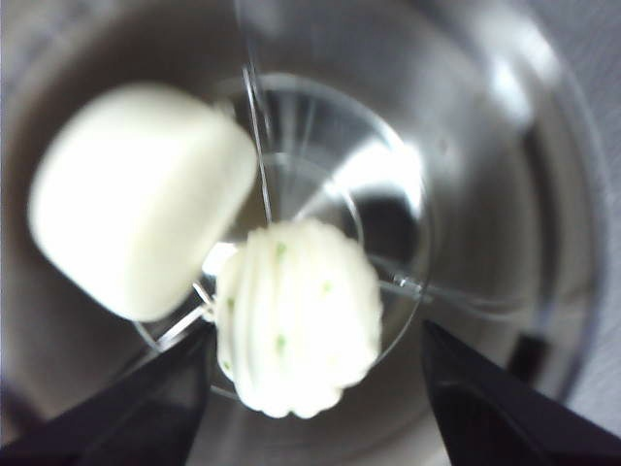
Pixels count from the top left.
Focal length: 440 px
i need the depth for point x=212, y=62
approx. 15.2 centimetres

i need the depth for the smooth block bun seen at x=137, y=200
approx. 10.5 centimetres

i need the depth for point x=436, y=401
approx. 11.0 centimetres

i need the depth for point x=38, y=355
approx. 14.7 centimetres

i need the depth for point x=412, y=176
approx. 19.0 centimetres

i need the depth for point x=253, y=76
approx. 16.8 centimetres

